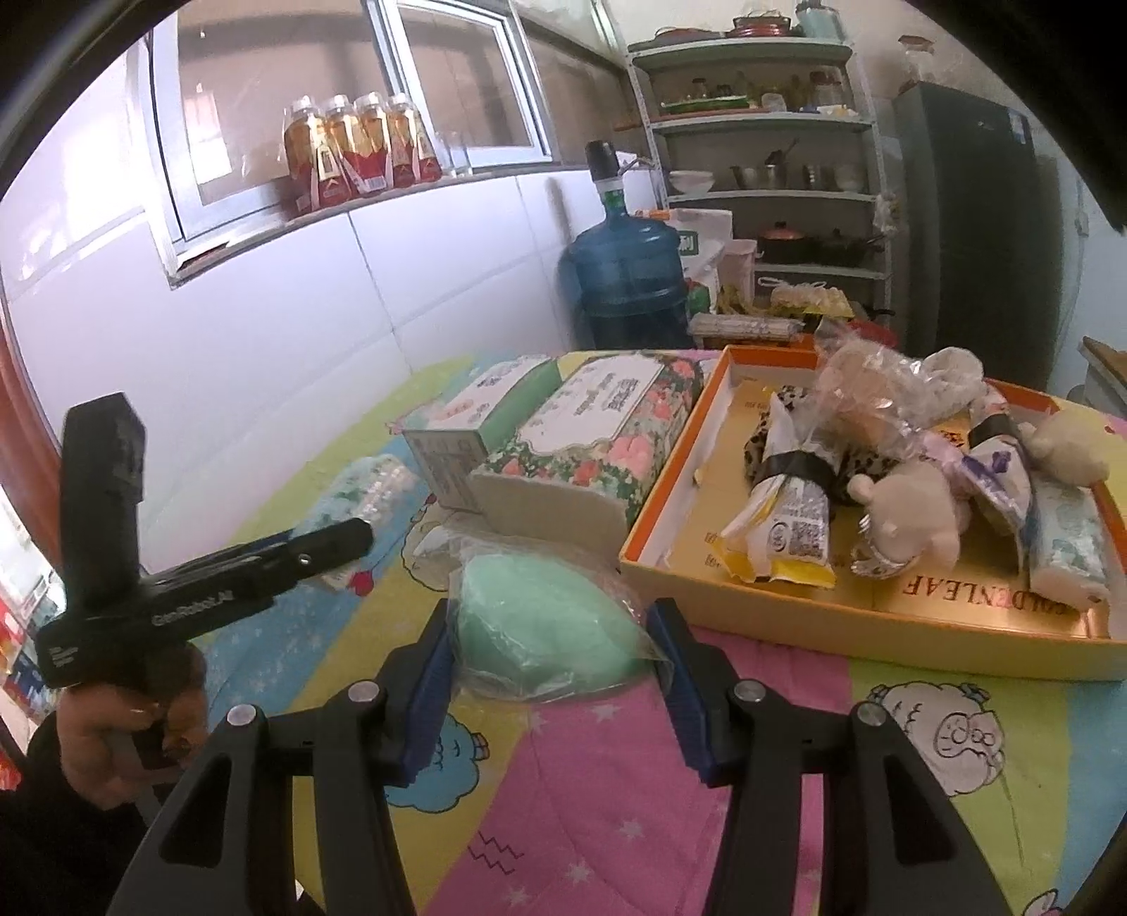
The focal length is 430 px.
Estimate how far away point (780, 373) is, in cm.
29.4
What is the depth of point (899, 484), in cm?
14.5
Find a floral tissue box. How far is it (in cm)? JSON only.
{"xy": [577, 472], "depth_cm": 18.6}
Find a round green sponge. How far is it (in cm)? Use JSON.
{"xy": [537, 631], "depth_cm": 9.6}
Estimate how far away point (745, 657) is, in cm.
15.4
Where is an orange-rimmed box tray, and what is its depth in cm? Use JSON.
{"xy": [882, 624], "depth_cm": 11.7}
